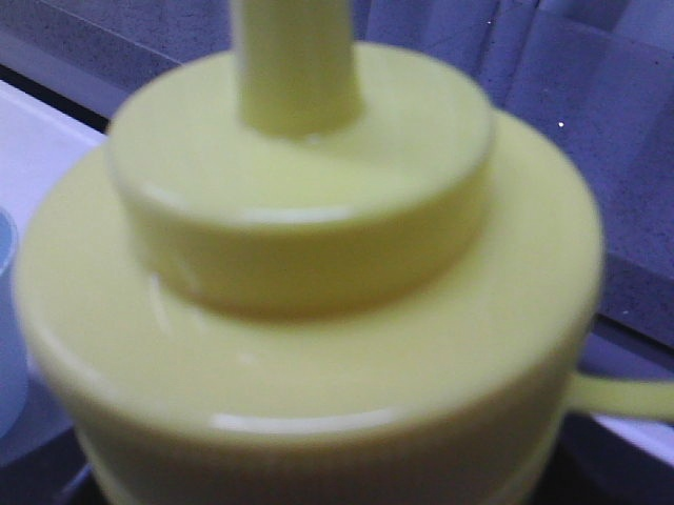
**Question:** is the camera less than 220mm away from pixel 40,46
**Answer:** no

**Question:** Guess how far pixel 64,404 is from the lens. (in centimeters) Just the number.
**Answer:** 5.2

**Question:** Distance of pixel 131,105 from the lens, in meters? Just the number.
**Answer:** 0.063

